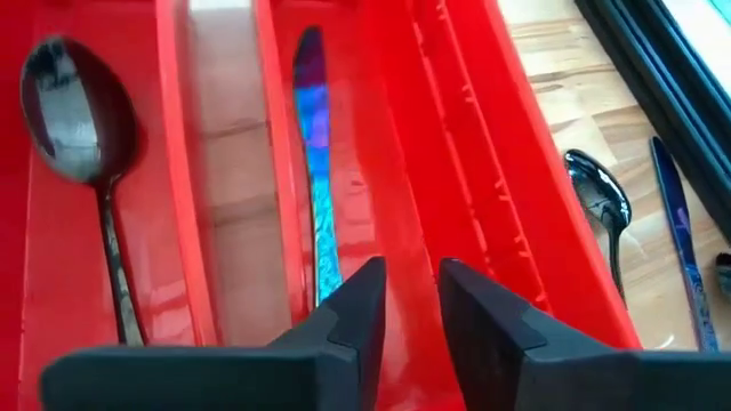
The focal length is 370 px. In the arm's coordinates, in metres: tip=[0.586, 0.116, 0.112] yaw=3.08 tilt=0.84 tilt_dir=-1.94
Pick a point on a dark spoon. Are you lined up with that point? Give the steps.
Dark spoon: at (70, 126)
Going straight down, the gripper lands at: (333, 318)
Error right in the image ≈ -0.127 m
Error up in the image ≈ 0.070 m
Image right, in the arm's axes = (cos(yaw), sin(yaw)) = (cos(3.08), sin(3.08)) = (-0.998, 0.062)
Image up, in the arm's axes = (-sin(yaw), cos(yaw)) = (-0.062, -0.998)
Move = error right × image right + error up × image up = -0.127 × (-0.998, 0.062) + 0.070 × (-0.062, -0.998) = (0.122, -0.078) m
Goal = tip + move = (0.586, 0.116) + (0.122, -0.078) = (0.708, 0.038) m
Distance to move = √(0.122² + (-0.078)²) = 0.145 m
Lined up (within 0.02 m)? 0.145 ≥ 0.02, so no
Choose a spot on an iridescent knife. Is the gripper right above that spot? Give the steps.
Iridescent knife: at (314, 171)
Going straight down, the gripper lands at: (333, 318)
Error right in the image ≈ -0.017 m
Error up in the image ≈ 0.076 m
Image right, in the arm's axes = (cos(yaw), sin(yaw)) = (cos(3.08), sin(3.08)) = (-0.998, 0.062)
Image up, in the arm's axes = (-sin(yaw), cos(yaw)) = (-0.062, -0.998)
Move = error right × image right + error up × image up = -0.017 × (-0.998, 0.062) + 0.076 × (-0.062, -0.998) = (0.012, -0.077) m
Goal = tip + move = (0.586, 0.116) + (0.012, -0.077) = (0.598, 0.039) m
Distance to move = √(0.012² + (-0.077)²) = 0.078 m
Lined up (within 0.02 m)? 0.078 ≥ 0.02, so no
